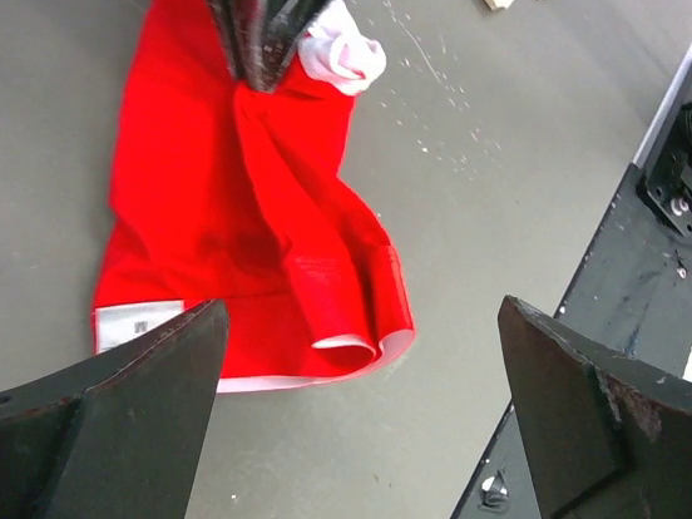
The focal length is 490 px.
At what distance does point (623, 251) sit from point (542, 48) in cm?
16.2

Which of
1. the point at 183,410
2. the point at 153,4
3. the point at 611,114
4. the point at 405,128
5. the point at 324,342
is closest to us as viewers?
the point at 183,410

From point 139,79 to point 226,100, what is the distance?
0.035m

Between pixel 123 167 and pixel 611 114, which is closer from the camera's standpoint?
pixel 123 167

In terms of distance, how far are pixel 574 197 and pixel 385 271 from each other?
0.721 feet

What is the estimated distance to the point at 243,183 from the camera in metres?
0.216

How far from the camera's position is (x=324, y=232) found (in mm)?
190

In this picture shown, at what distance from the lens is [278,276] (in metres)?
0.216

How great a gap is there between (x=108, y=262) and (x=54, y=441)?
0.140m

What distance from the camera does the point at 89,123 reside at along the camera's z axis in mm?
216

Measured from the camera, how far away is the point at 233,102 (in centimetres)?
19.8

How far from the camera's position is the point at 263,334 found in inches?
8.29

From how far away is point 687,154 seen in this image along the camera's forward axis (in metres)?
0.389

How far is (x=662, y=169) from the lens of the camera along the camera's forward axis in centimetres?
37.6

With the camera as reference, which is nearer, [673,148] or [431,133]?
[431,133]

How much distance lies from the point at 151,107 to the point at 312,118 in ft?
0.233

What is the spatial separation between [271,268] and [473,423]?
14.6 cm

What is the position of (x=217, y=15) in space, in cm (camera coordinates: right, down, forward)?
(-4.6, -8.8, 17.4)

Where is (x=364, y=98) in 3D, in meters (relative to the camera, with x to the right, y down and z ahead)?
(0.011, -0.093, 0.281)

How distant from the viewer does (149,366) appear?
0.324ft

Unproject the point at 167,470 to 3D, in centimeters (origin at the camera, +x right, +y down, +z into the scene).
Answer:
(-3.9, 4.6, 10.7)

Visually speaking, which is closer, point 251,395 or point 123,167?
point 123,167

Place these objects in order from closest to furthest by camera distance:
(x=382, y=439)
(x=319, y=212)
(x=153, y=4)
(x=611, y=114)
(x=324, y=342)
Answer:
(x=324, y=342), (x=319, y=212), (x=153, y=4), (x=382, y=439), (x=611, y=114)
